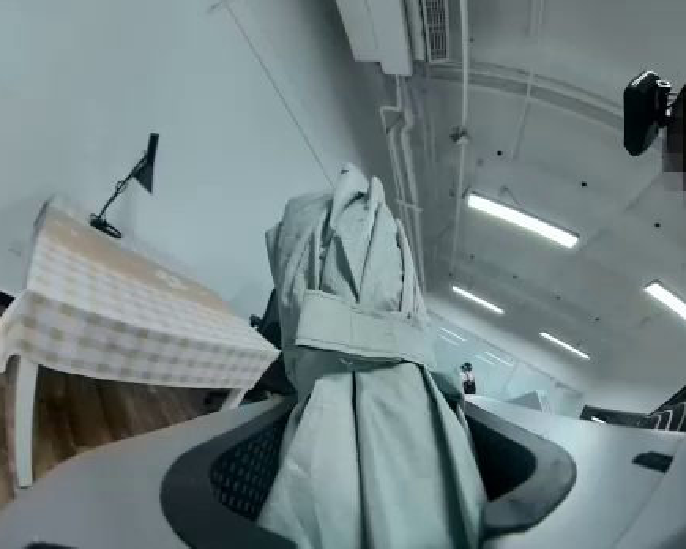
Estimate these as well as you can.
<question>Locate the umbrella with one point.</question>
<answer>(x=366, y=393)</answer>
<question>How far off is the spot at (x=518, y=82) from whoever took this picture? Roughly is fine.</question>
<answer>1.3 m.</answer>
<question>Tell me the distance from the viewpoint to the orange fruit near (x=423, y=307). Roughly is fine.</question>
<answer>Not found.</answer>
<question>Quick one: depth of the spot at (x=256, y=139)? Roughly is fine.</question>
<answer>1.6 m.</answer>
